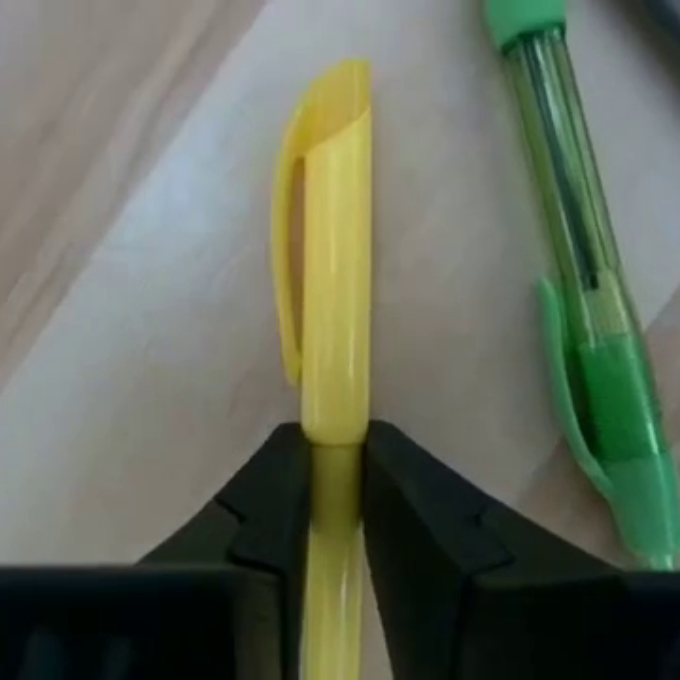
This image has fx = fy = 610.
how far left or right do the fingers have to go to be in line with the green pen near 582,322
Report lengths in m. Answer in JSON. Positive means right.
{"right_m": 0.04}
From the gripper's perspective, how far above or below its aim is the yellow pen near 327,248, in m? Answer in JSON. Positive means down.
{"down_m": -0.04}
Hand frame: the green pen near 582,322's up/down offset from the tool axis, in m? Answer in JSON. Count down as positive.
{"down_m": -0.03}
